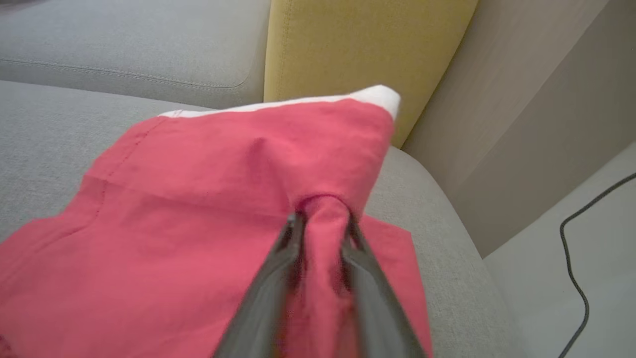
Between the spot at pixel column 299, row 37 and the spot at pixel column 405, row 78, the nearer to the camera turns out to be the spot at pixel column 299, row 37.
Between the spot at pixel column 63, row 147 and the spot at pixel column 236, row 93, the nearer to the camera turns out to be the spot at pixel column 63, row 147.
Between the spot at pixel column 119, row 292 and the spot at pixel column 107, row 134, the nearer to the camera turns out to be the spot at pixel column 119, row 292.
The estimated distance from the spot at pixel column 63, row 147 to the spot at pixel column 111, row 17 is 42 centimetres.
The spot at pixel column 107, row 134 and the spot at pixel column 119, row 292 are 18 centimetres apart.
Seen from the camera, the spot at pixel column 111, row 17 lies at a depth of 44 centimetres.
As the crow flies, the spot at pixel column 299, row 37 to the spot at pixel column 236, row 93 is 17 centimetres.
